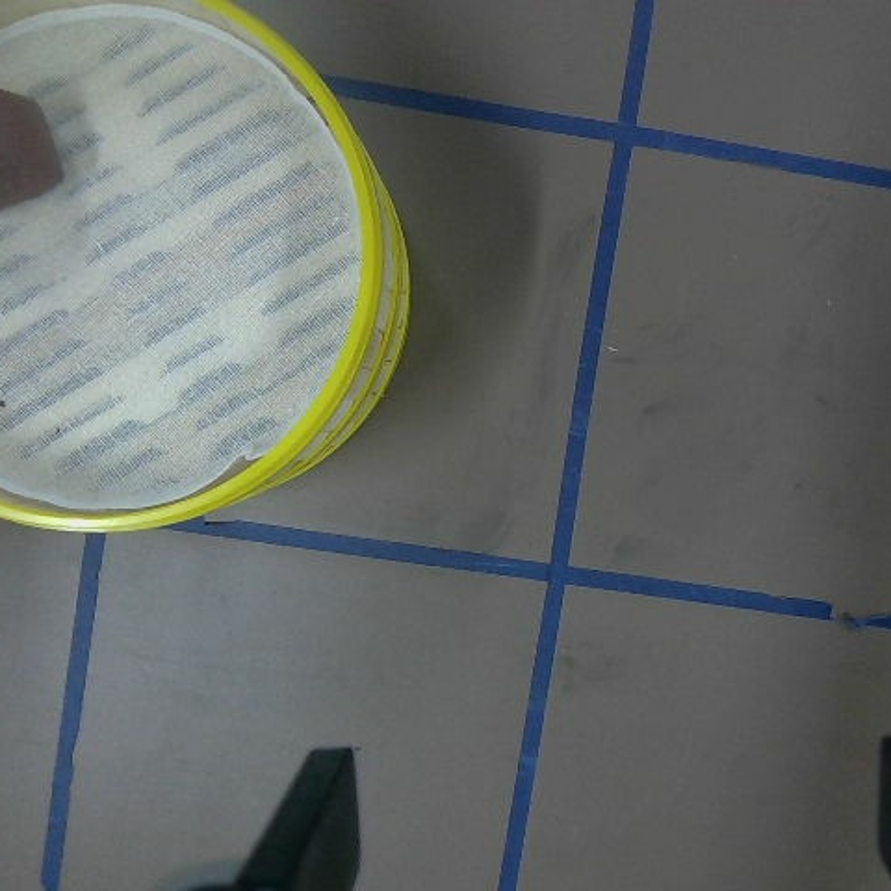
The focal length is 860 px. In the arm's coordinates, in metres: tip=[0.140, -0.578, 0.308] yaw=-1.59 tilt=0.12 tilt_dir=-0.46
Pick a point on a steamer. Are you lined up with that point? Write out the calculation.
Steamer: at (154, 279)
Where the gripper would land: (544, 561)
Error right in the image: about -0.167 m
Error up in the image: about 0.134 m
Image right, in the arm's axes = (cos(yaw), sin(yaw)) = (cos(-1.59), sin(-1.59)) = (-0.019, -1.000)
Image up, in the arm's axes = (-sin(yaw), cos(yaw)) = (1.000, -0.019)
Move = error right * image right + error up * image up = -0.167 * (-0.019, -1.000) + 0.134 * (1.000, -0.019) = (0.137, 0.164) m
Target = tip + move = (0.140, -0.578) + (0.137, 0.164) = (0.277, -0.414) m
Length of the move = sqrt(0.137^2 + 0.164^2) = 0.214 m
Lined up (within 0.02 m)? 0.214 >= 0.02, so no
